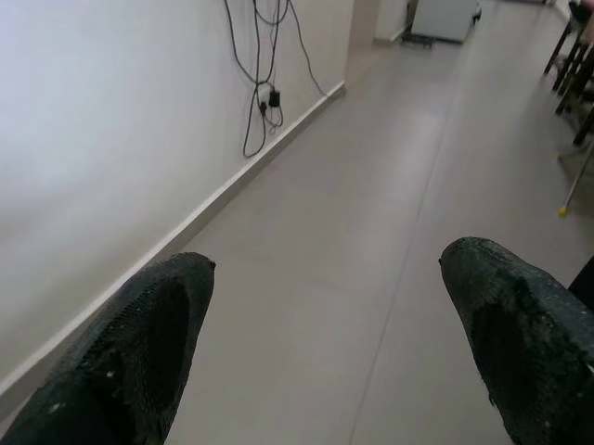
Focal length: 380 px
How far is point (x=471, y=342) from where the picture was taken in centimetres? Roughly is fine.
9 cm
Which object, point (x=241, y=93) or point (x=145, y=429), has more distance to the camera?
point (x=241, y=93)
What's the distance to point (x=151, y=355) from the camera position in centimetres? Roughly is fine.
7 cm
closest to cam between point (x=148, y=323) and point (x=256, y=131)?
point (x=148, y=323)
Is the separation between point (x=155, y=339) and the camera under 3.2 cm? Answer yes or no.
no
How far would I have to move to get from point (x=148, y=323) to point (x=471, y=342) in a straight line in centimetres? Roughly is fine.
7 cm
